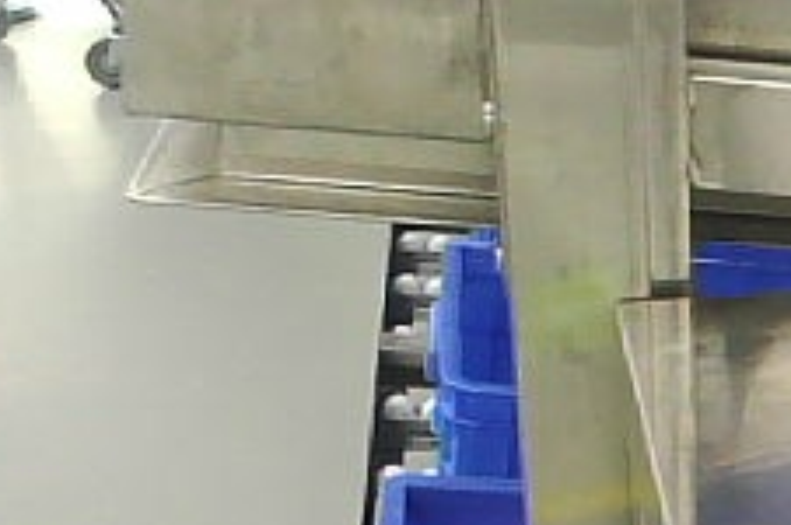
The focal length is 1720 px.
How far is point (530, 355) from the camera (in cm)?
58.5
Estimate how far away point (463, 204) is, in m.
0.62
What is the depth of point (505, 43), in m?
0.55
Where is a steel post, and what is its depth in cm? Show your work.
Location: (586, 29)
Edge pixels: (501, 165), (683, 159)
Span in the image = √((683 − 501)² + (165 − 159)²) = 182 px
True span ≈ 6.0 cm
Depth = focal length × true span ÷ span in the image = 1720 × 6.0 ÷ 182 = 56.7 cm
